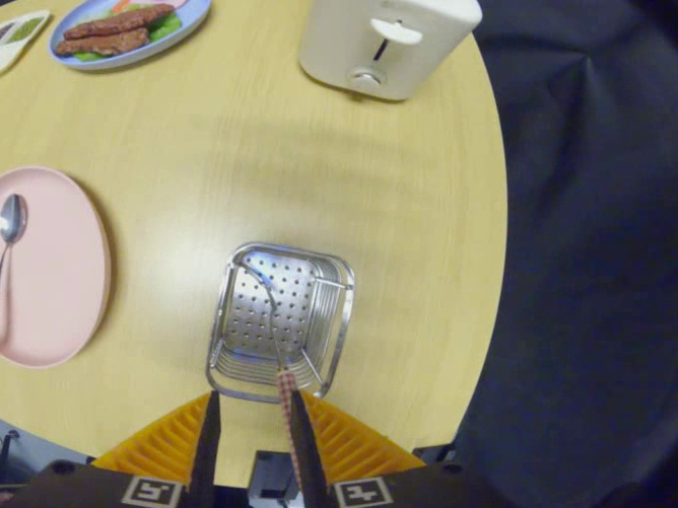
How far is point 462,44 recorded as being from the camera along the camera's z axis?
37.5 centimetres

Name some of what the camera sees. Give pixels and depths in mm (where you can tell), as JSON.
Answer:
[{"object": "white toaster", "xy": [385, 18]}, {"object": "fork", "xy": [288, 392]}, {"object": "spoon", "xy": [2, 269], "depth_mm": 193}, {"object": "pink plate", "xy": [60, 277], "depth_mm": 218}, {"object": "wire cutlery holder", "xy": [340, 312]}, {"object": "small divided dish", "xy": [2, 46]}]

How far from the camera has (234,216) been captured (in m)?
0.276

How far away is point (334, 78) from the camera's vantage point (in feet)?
0.919

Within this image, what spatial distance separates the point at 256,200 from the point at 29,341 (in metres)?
0.284

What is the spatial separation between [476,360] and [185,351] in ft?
1.030

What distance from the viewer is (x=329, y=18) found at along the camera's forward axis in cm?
19.2

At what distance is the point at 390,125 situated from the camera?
1.063 ft

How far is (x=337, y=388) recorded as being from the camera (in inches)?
11.48

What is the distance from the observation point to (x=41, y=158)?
0.708ft

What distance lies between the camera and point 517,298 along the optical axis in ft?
1.417

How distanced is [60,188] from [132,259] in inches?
4.40

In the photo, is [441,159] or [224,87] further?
[441,159]

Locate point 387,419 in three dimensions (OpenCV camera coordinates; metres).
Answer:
(0.061, 0.199, 0.306)

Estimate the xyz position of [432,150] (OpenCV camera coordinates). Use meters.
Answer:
(0.109, -0.129, 0.336)

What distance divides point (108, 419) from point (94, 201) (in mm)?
253
